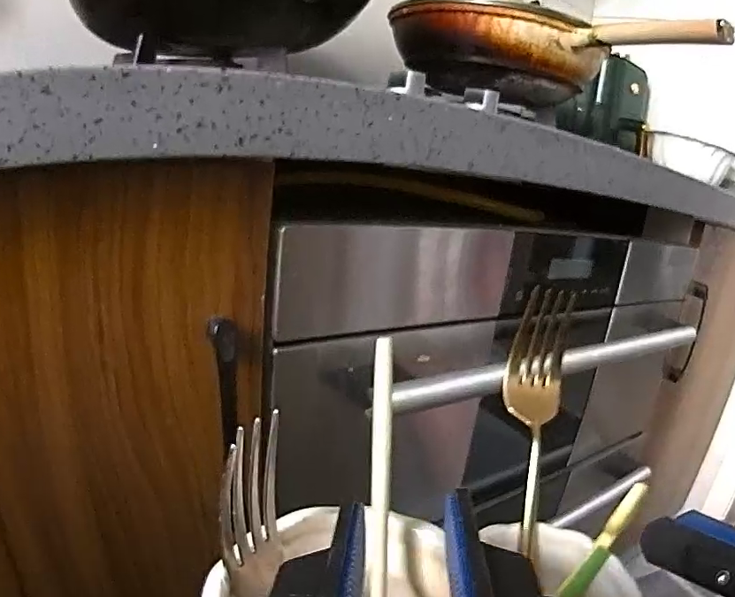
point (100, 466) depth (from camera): 28.9 centimeters
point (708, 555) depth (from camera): 14.8 centimeters
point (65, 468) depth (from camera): 27.6 centimeters
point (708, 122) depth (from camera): 98.2 centimeters
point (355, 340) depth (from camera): 37.2 centimeters
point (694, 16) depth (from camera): 96.2 centimeters
